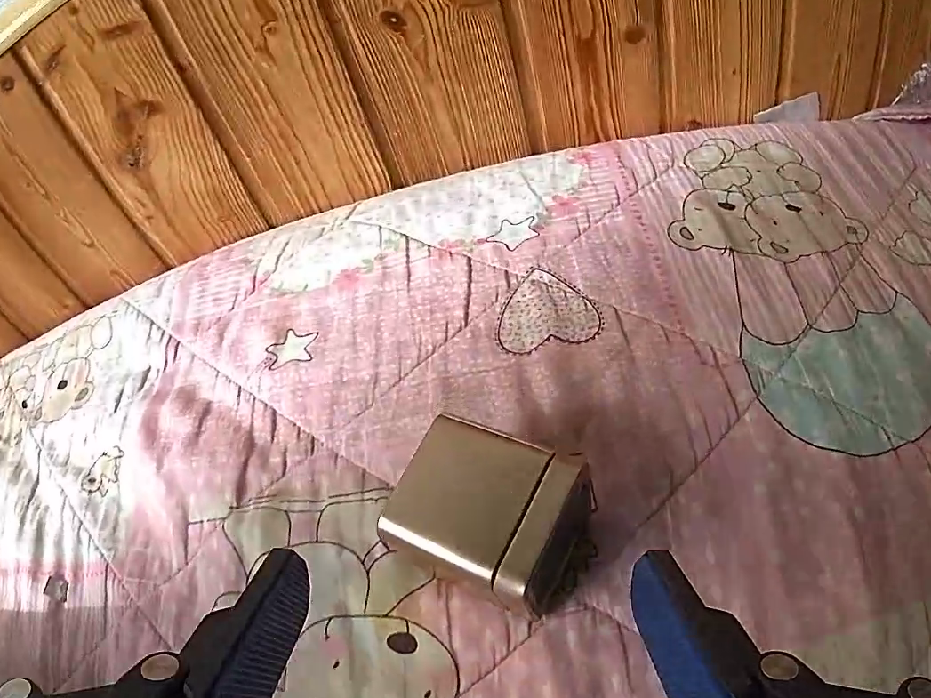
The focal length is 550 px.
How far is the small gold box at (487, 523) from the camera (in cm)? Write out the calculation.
Actual span: about 4.5 cm
Edge pixels: (461, 578), (528, 443)
Span in the image = sqrt((528 - 461)^2 + (578 - 443)^2) = 151 px
Distance from the camera = focal length * actual span / span in the image = 550 * 4.5 / 151 = 16.4 cm
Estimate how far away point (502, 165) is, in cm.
31.2
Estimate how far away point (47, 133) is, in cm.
23.5
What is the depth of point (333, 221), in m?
0.317
